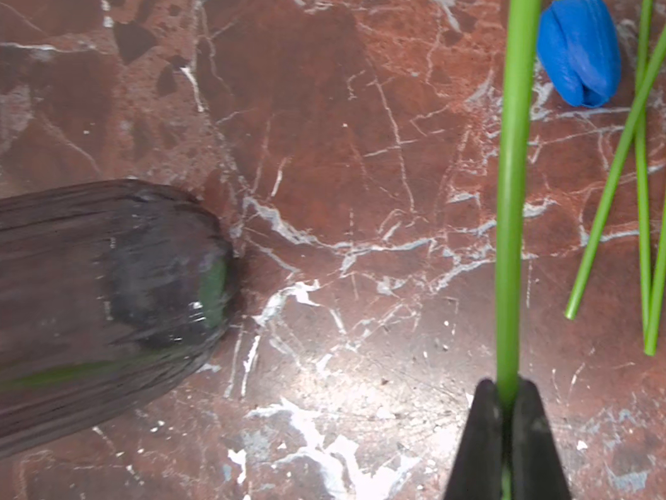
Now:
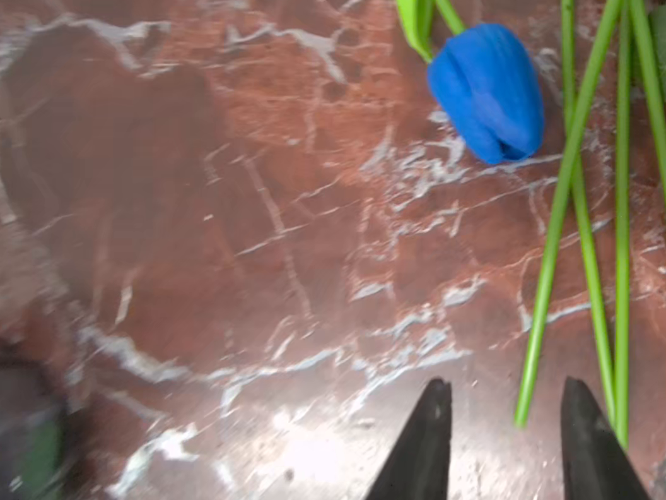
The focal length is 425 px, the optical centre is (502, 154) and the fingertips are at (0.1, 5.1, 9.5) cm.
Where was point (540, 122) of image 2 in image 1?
[618, 75]
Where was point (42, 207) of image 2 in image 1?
[224, 103]
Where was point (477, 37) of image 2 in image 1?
[576, 0]
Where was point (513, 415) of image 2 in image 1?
[564, 310]
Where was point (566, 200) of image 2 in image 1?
[629, 144]
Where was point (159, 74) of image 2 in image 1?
[319, 11]
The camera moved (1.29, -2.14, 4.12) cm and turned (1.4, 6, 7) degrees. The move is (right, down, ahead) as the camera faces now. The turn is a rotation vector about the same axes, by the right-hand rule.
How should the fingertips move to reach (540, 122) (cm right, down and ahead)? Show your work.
In image 1: (618, 75)
Lens distortion: small, but non-square pixels can throw off triangulation
Depth ≈ 14.2 cm
Right of the camera = (x - centre x) × depth / focal length = (540 - 502) × 14.2 / 425 = 1.3 cm
Down from the camera = (y - centre y) × depth / focal length = (122 - 154) × 14.2 / 425 = -1.1 cm
From the fingertips = (right, down, depth) - fingertips = (1.3, -1.1, 14.2) - (0.1, 5.1, 9.5) = (1.2, -6.2, 4.7) cm
Is that point where the fingertips would close? no
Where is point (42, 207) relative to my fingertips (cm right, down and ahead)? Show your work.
In image 1: (224, 103)
Lens distortion: small
With the camera's turn undone = (224, 103) rotated by (-1.4, -6, -7) degrees = (152, 150)
Disparity in x = 152 - 42 = 110 px
Pixels from centre = 152 - 502 = -350 px
Depth = (focal length × move right - pixels from centre × move ahead) / disparity = (425 × 1.29 - (-350) × 4.12) / 110 = (548.25 - (-1442)) / 110 = 1990.25 / 110 = 18.1 cm
Right of the camera ≈ -19.7 cm
Down from the camera ≈ 2.1 cm
From the fingertips = (right, down, depth) - fingertips = (-19.7, 2.1, 18.1) - (0.1, 5.1, 9.5) = (-19.8, -3.0, 8.6) cm
Is that point where the fingertips would close? no
